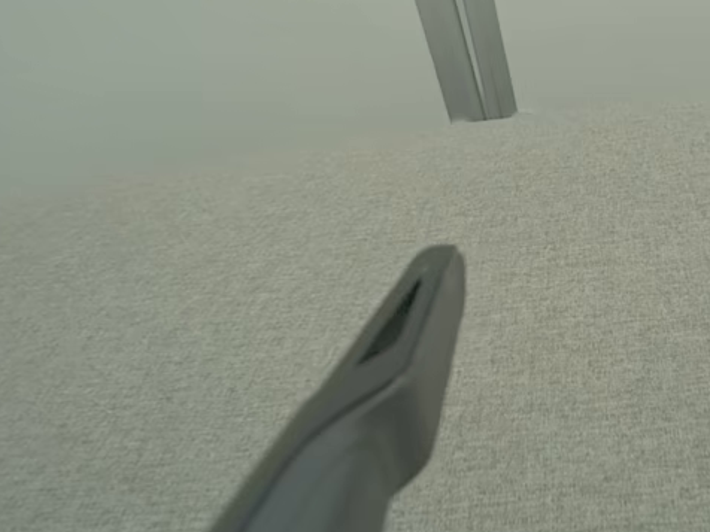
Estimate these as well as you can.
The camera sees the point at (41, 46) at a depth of 881 mm.
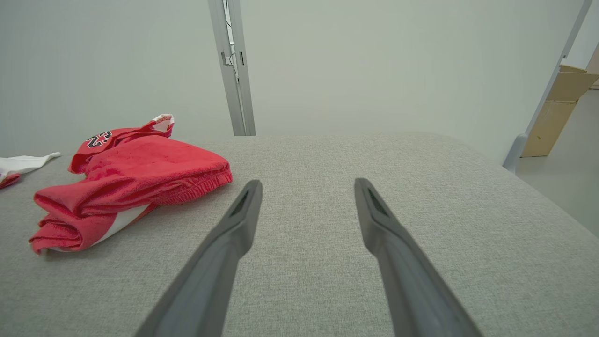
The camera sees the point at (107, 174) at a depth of 274 mm.
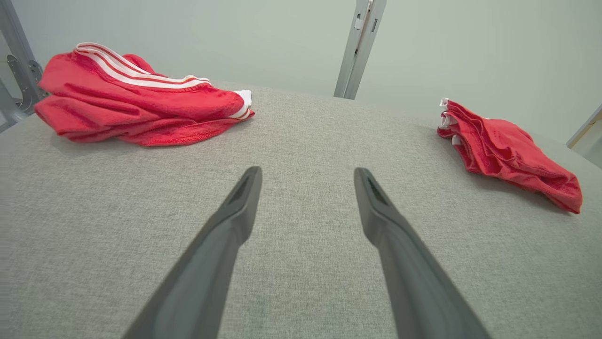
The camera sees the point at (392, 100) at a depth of 801 mm.
